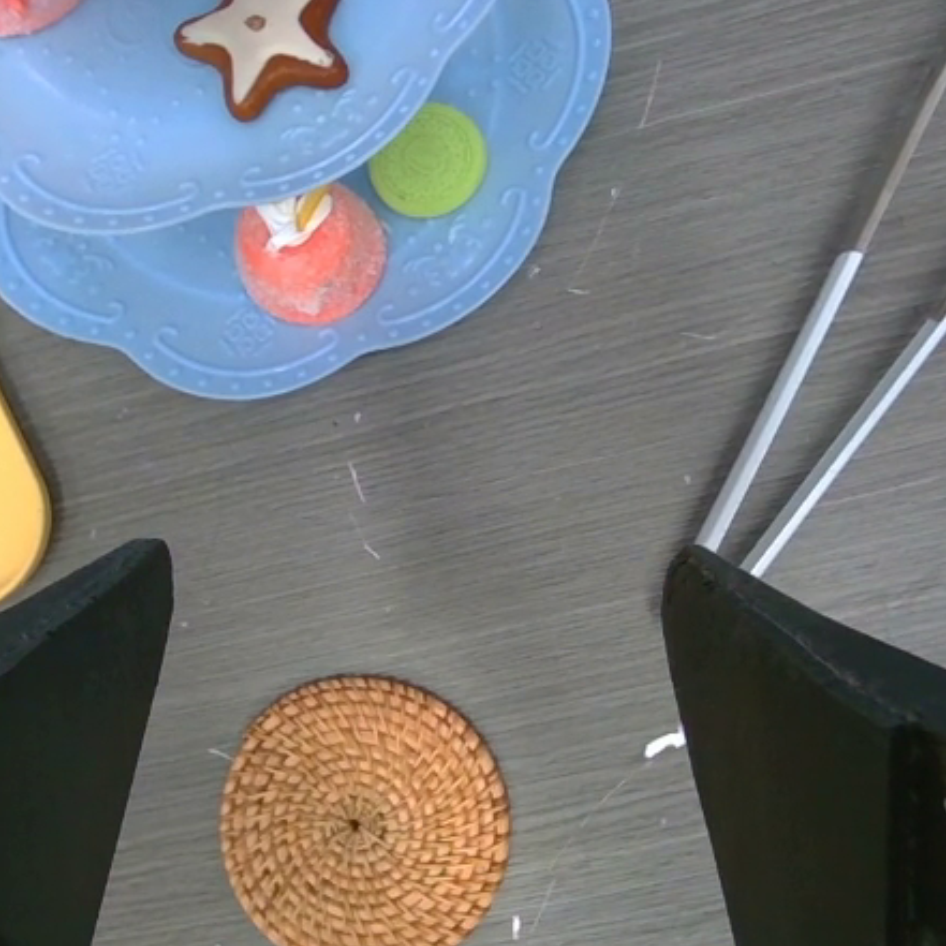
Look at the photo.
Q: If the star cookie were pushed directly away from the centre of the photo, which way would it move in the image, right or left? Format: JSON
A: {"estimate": "left"}
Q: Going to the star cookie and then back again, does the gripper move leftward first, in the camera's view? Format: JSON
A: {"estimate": "yes"}
